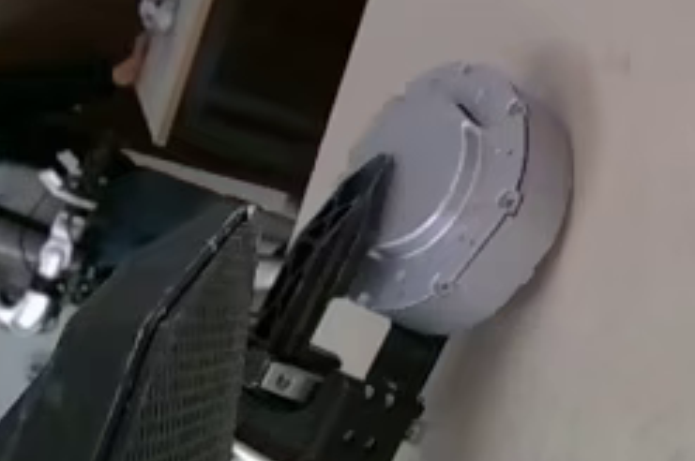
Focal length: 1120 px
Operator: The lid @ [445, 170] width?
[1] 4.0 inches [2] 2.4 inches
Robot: [2] 2.4 inches
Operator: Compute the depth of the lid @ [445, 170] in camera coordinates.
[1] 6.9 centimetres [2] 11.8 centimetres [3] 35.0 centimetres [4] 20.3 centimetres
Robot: [3] 35.0 centimetres
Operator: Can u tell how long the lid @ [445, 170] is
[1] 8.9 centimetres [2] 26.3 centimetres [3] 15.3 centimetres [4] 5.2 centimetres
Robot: [1] 8.9 centimetres
